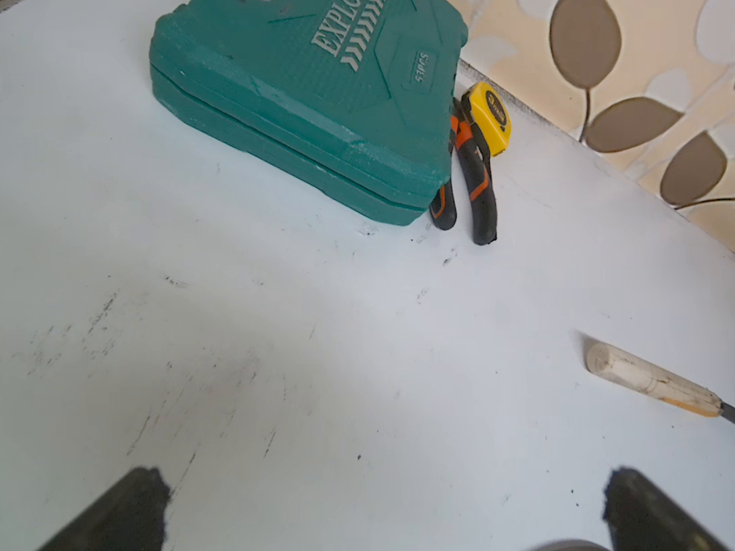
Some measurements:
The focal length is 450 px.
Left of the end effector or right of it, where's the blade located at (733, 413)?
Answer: right
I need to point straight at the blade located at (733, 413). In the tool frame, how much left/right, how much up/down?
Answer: right: 0.307m, down: 0.221m
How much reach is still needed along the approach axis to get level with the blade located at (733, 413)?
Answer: 0.226m
